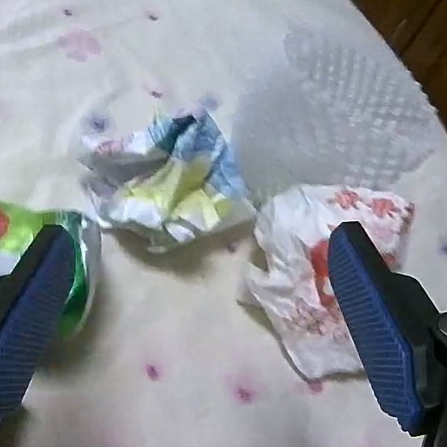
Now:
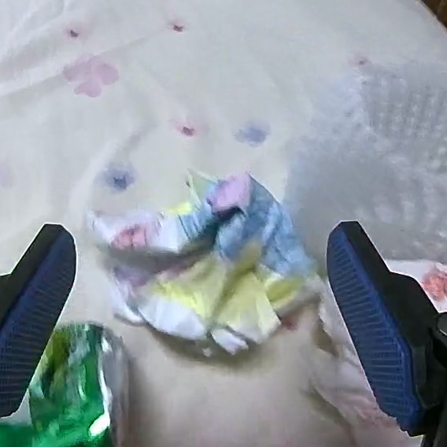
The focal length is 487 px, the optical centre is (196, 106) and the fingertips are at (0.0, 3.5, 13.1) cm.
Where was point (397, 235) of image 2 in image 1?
[319, 168]
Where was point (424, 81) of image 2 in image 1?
[333, 41]
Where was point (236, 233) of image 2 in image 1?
[190, 139]
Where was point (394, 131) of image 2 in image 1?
[317, 78]
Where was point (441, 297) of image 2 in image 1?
[348, 206]
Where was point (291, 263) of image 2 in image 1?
[233, 188]
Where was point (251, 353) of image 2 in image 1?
[197, 251]
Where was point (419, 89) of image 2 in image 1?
[328, 46]
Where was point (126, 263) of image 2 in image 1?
[102, 177]
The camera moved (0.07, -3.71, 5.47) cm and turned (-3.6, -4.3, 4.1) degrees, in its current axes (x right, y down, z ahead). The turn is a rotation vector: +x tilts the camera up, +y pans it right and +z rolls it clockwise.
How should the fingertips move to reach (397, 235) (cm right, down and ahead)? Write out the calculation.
Match in image 1: (319, 168)
Lens distortion: too large to triangulate
Depth by eye: about 14.6 cm
Right of the camera: about 6.6 cm
Down from the camera: about 4.2 cm
Offset = (right, down, depth) - fingertips = (6.6, 4.2, 14.6) - (0.0, 3.5, 13.1) = (6.6, 0.7, 1.5) cm
Is that point where the fingertips would close? no
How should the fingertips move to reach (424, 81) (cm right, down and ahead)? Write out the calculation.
Match in image 1: (333, 41)
Lens distortion: noticeable, but triangulation still works here
Without the rotation = (333, 41) rotated by (3.6, 4.3, -4.1) degrees = (369, -4)
Shift in y = -4 - 81 = -85 px
Pixels from centre = -4 - 106 = -110 px
Depth = (focal length * move down - pixels from centre * move ahead) / shift = (487 * (-3.71) - (-110) * 5.47) / (-85) = (-1806.77 - (-601.7)) / (-85) = -1205.07 / (-85) = 14.2 cm
Right of the camera: about 7.2 cm
Down from the camera: about -0.8 cm
Offset = (right, down, depth) - fingertips = (7.2, -0.8, 14.2) - (0.0, 3.5, 13.1) = (7.2, -4.3, 1.1) cm
Is that point where the fingertips would close? no
